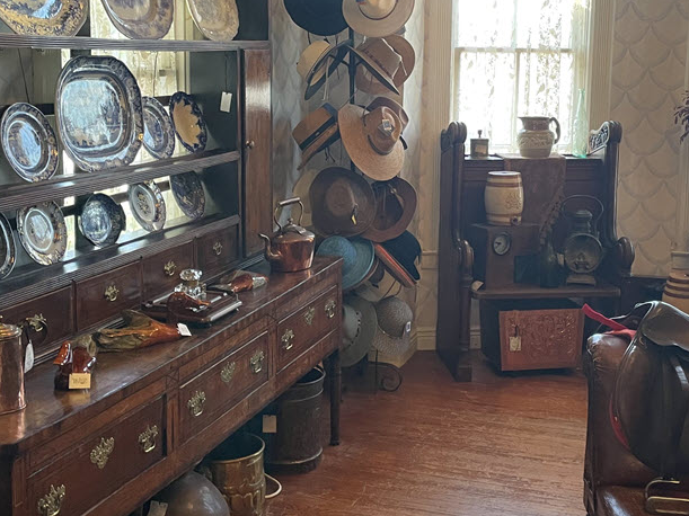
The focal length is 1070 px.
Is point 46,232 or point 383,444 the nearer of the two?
point 46,232

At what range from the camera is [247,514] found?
389 centimetres

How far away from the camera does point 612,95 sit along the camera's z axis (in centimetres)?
614

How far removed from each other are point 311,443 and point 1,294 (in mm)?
1840

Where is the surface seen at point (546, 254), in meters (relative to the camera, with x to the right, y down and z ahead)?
(1.12, -0.02, 5.89)

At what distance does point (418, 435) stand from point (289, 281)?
1.15 m

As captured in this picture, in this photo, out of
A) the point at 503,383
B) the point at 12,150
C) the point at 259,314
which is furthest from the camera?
the point at 503,383

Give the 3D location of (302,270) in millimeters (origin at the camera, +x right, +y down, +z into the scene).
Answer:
(-169, 52, 4346)

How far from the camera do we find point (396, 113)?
525 centimetres

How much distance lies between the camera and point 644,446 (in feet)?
10.1

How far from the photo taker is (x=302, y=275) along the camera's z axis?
429cm

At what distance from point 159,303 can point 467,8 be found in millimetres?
3378

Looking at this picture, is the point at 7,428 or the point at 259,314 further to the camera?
the point at 259,314

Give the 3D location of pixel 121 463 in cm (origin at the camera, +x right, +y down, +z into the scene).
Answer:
(-60, 56, 291)

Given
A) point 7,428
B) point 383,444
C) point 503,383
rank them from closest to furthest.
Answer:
1. point 7,428
2. point 383,444
3. point 503,383

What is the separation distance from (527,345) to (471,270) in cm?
50

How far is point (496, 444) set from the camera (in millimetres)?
4788

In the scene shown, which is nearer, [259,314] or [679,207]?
[259,314]

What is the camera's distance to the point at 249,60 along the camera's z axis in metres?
4.22

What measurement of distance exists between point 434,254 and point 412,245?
0.60 metres

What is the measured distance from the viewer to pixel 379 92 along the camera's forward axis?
17.5 feet

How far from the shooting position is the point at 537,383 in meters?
5.68

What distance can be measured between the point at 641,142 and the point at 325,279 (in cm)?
257
